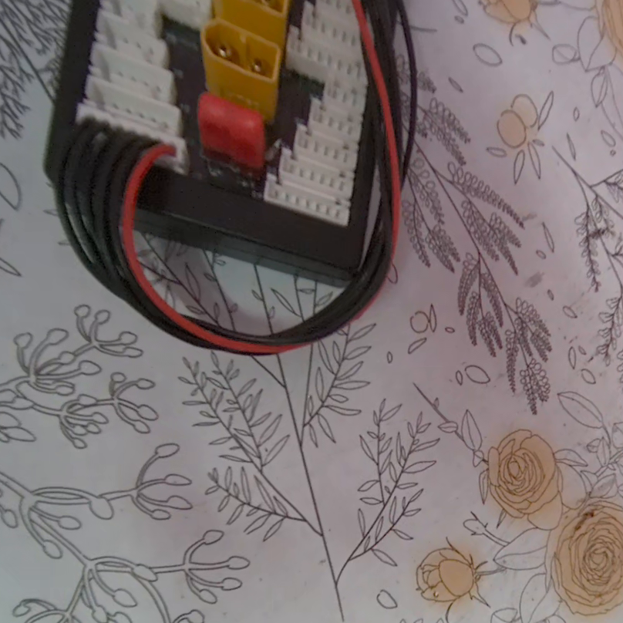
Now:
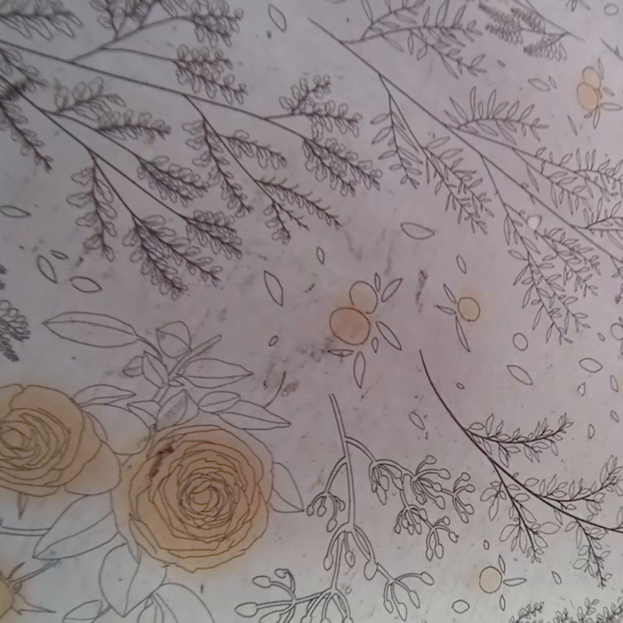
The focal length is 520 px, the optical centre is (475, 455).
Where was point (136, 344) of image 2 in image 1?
[600, 429]
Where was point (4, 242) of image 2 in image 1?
[557, 330]
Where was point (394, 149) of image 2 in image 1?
out of view
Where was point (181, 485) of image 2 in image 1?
[589, 544]
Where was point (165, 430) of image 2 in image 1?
[594, 499]
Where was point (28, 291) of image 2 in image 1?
[558, 368]
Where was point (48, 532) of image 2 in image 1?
[508, 545]
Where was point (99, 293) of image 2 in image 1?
[593, 385]
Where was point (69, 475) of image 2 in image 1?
[534, 508]
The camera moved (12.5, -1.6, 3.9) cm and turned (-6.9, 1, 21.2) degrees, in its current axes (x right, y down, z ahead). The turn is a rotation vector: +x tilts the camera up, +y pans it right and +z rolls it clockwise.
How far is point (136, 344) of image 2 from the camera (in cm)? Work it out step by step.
Match in image 1: (600, 429)
Lens distortion: small
Corrected for the turn = (600, 429) rotated by (6.9, -1, -21.2) degrees = (563, 324)
Disparity in x = 563 - 136 = 427 px
Pixels from centre = 563 - 475 = 88 px
Depth = (focal length * move right - pixels from centre * move ahead) / disparity = (520 * 12.5 - 88 * 3.9) / 427 = (6500 - 343.2) / 427 = 6156.8 / 427 = 14.4 cm
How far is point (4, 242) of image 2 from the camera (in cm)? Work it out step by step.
Match in image 1: (557, 330)
Lens distortion: small, but non-square pixels can throw off triangulation
Depth ≈ 13.2 cm
